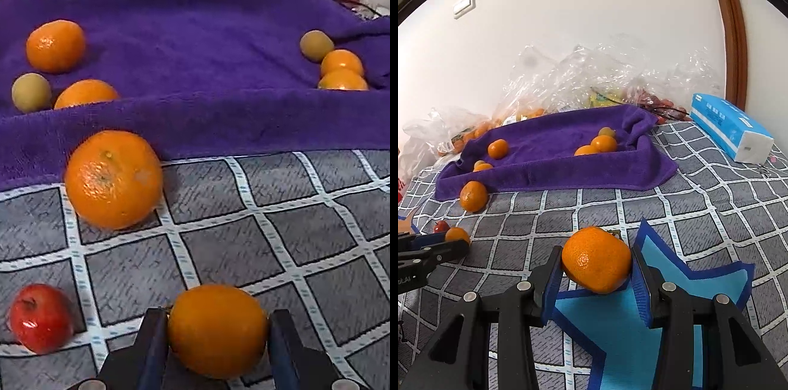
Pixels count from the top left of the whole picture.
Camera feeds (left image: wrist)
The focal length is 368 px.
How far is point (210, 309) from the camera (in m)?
0.110
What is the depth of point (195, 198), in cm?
17.2
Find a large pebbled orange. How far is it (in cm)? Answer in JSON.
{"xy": [113, 176], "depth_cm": 13.6}
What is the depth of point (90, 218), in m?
0.141
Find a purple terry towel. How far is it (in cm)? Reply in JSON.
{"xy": [199, 123], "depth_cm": 17.1}
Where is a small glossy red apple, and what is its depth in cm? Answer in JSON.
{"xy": [41, 317], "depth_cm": 10.9}
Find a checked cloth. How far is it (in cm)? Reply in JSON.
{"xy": [342, 230], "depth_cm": 17.3}
